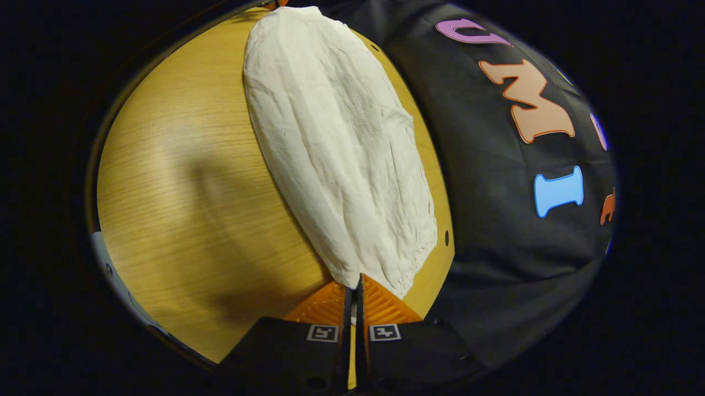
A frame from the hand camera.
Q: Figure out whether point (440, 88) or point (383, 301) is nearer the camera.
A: point (383, 301)
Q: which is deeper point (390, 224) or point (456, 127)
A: point (456, 127)
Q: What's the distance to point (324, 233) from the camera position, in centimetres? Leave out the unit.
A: 11.7
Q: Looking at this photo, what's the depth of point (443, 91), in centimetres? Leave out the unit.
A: 41.2
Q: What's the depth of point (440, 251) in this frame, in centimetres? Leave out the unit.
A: 41.7
